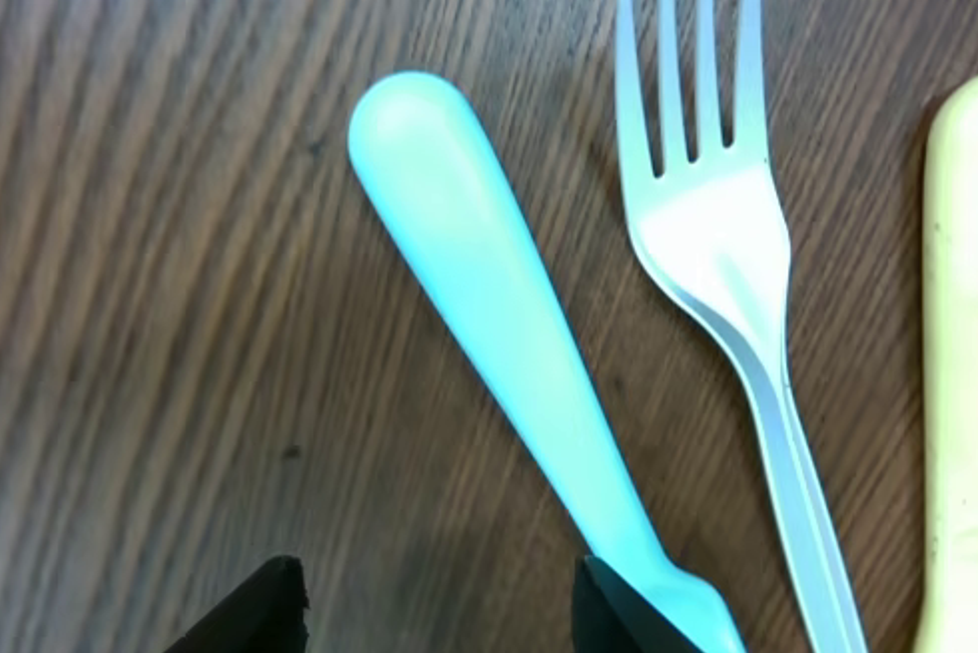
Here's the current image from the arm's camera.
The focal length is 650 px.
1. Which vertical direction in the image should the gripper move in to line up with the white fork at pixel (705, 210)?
up
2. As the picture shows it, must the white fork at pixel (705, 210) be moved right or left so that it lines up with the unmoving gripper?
left
